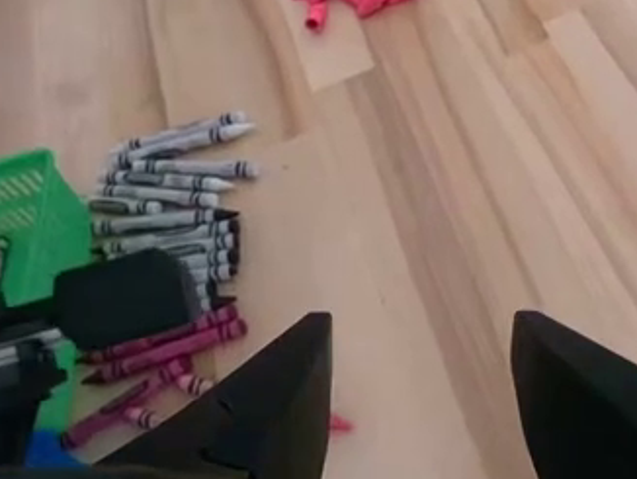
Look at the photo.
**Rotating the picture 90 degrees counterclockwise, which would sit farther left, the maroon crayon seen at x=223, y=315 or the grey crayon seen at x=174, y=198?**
the grey crayon

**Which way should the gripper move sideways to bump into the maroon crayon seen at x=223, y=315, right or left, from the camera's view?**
left

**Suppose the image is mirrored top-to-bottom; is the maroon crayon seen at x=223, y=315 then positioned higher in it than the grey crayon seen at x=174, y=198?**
yes

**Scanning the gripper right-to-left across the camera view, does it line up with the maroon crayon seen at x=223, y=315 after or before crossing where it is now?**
after

